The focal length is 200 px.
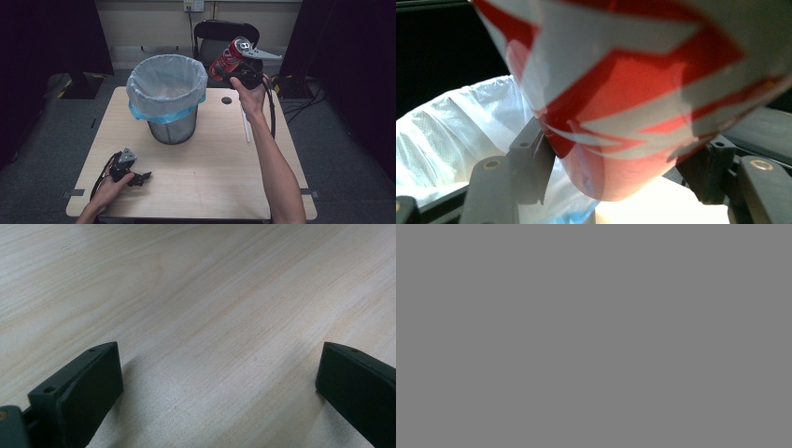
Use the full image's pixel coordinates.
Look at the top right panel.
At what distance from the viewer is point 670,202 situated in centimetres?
40.2

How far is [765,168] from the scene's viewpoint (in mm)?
61

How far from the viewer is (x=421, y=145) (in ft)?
0.797

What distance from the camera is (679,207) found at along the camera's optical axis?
1.285ft

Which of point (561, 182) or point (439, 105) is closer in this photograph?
point (561, 182)

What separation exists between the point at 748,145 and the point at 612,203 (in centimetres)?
75.7

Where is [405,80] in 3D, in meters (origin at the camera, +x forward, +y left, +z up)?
(0.775, 0.722, 0.119)

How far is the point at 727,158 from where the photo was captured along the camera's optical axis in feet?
0.229

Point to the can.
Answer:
(630, 93)

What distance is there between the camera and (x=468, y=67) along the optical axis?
90.3cm

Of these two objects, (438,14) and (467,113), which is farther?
(438,14)

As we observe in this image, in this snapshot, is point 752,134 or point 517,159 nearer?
point 517,159

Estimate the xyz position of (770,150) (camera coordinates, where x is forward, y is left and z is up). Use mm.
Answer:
(804, -707, -156)

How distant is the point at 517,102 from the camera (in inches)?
13.45

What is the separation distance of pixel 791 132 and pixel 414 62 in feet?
5.185

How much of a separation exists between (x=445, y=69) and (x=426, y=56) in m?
0.078

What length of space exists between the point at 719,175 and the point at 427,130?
12.54 inches

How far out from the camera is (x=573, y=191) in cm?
17.6
